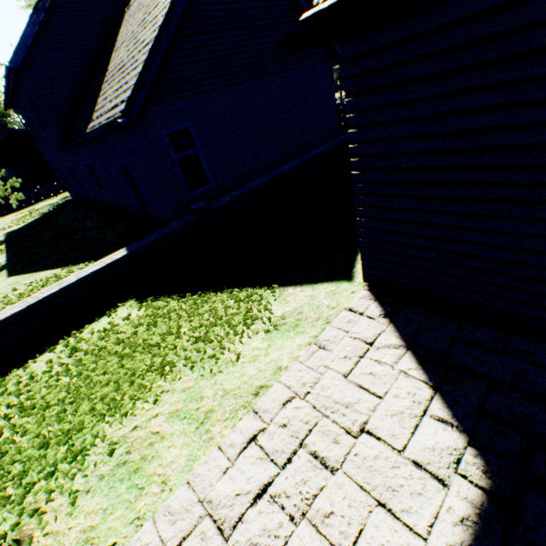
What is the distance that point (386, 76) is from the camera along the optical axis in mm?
2764

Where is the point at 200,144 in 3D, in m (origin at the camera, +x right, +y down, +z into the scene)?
(-2.39, -4.26, 9.05)

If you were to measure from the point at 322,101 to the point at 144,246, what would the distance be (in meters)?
10.7

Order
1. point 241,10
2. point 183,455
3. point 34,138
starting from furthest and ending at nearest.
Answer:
point 34,138 → point 241,10 → point 183,455

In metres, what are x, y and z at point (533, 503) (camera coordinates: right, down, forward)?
(1.92, 1.70, 2.01)

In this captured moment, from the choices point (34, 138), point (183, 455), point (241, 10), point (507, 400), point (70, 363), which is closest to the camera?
point (507, 400)

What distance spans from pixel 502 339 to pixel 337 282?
2283 mm

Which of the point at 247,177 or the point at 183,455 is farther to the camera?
the point at 247,177

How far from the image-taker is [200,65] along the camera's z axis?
8.46 m

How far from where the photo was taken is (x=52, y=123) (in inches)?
542

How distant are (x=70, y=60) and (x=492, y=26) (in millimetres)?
18716

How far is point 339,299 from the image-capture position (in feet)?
14.4

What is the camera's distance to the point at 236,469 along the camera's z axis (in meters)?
2.71

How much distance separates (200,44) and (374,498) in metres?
11.1

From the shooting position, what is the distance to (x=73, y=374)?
4.42 m

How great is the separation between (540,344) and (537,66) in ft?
8.73

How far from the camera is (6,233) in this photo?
17359 mm

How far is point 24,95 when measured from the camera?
48.2ft

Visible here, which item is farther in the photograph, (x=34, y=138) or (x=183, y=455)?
(x=34, y=138)

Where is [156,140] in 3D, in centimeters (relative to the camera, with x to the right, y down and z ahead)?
(-346, -394, 811)

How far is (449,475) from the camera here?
2264 millimetres

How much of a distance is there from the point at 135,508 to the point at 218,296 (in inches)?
124
